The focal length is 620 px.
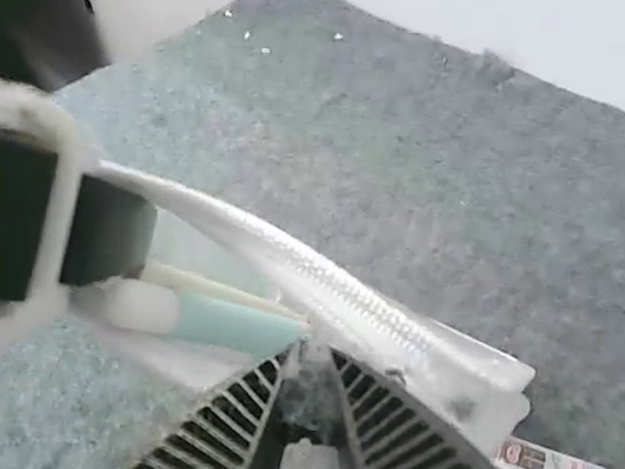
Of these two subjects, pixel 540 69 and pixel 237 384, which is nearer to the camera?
pixel 237 384

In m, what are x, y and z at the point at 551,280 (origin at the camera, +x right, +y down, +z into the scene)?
(0.145, 0.028, 0.371)

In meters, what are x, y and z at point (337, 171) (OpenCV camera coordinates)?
(0.018, -0.047, 0.461)

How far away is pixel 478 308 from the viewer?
0.365 metres

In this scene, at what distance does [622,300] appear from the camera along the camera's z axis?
13.95 inches

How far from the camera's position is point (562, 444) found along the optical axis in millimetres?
303

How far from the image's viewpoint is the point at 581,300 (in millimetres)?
358

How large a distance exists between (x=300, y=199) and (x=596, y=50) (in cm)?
25.4

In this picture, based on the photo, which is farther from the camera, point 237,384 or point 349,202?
point 349,202

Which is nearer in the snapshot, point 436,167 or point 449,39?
point 436,167

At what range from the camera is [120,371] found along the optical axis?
0.362 m

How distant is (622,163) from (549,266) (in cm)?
11.2

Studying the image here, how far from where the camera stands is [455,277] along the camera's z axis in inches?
15.01

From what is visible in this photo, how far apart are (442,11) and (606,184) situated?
0.746ft

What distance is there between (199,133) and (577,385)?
343mm

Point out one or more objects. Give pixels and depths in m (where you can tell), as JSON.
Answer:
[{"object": "small label tag", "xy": [552, 468], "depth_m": 0.281}, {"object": "white zipper tape", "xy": [312, 279]}]

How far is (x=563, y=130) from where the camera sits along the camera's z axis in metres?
0.456

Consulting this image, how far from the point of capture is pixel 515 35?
0.509 meters
